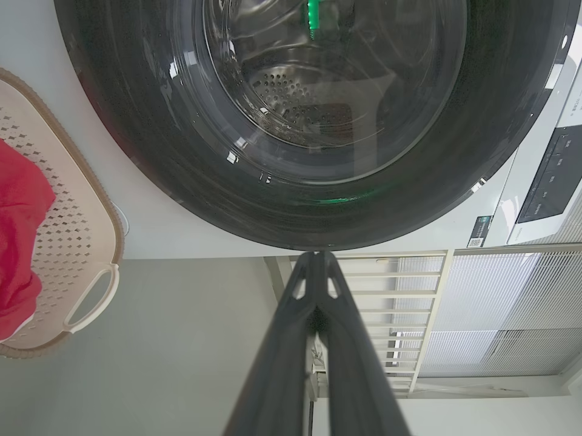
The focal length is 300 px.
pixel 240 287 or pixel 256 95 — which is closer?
pixel 256 95

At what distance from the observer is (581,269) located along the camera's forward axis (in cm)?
170.7

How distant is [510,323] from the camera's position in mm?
2121

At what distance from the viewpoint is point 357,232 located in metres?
0.420

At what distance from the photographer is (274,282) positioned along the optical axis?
1.894m

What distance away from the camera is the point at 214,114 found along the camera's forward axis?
0.404 metres

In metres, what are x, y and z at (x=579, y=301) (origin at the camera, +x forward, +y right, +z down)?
(1.887, 2.112, 0.606)

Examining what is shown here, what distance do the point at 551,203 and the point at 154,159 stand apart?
57.9 centimetres

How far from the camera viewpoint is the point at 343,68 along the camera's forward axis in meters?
0.369

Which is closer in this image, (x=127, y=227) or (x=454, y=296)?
(x=127, y=227)

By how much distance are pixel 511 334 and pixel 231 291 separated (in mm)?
2375

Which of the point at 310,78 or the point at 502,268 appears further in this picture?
the point at 502,268

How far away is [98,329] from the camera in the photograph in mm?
614

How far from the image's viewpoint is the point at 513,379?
8.801 ft

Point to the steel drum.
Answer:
(285, 91)

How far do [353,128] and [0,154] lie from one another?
425mm

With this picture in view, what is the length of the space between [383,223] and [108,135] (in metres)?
0.395

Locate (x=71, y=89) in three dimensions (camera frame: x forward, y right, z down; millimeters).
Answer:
(383, -268, -158)
